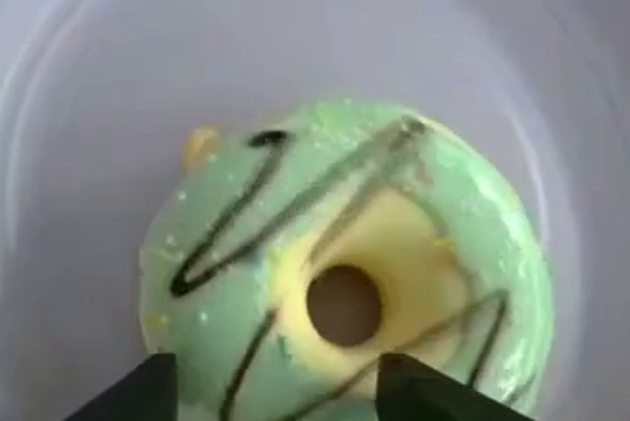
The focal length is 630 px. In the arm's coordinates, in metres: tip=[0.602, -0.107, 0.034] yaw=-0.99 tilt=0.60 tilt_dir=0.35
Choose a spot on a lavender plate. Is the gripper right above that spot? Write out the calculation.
Lavender plate: pixel (4, 168)
Spot straight below the gripper: (289, 387)
Offset right in the picture ≈ -0.056 m
Offset up in the picture ≈ 0.046 m
Picture right, in the arm's axes = (cos(yaw), sin(yaw)) = (cos(-0.99), sin(-0.99)) = (0.549, -0.836)
Picture up, in the arm's axes = (-sin(yaw), cos(yaw)) = (0.836, 0.549)
Move = offset right * picture right + offset up * picture up = -0.056 * (0.549, -0.836) + 0.046 * (0.836, 0.549) = (0.008, 0.072) m
Goal = tip + move = (0.602, -0.107) + (0.008, 0.072) = (0.610, -0.035) m
Distance to move = sqrt(0.008^2 + 0.072^2) = 0.072 m
Lined up (within 0.02 m)? 0.072 >= 0.02, so no
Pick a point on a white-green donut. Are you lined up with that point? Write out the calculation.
White-green donut: pixel (346, 304)
Spot straight below the gripper: (289, 387)
Offset right in the picture ≈ 0.016 m
Offset up in the picture ≈ 0.018 m
Picture right, in the arm's axes = (cos(yaw), sin(yaw)) = (cos(-0.99), sin(-0.99)) = (0.549, -0.836)
Picture up, in the arm's axes = (-sin(yaw), cos(yaw)) = (0.836, 0.549)
Move = offset right * picture right + offset up * picture up = 0.016 * (0.549, -0.836) + 0.018 * (0.836, 0.549) = (0.024, -0.003) m
Goal = tip + move = (0.602, -0.107) + (0.024, -0.003) = (0.626, -0.110) m
Distance to move = sqrt(0.024^2 + (-0.003)^2) = 0.024 m
Lined up (within 0.02 m)? 0.024 >= 0.02, so no
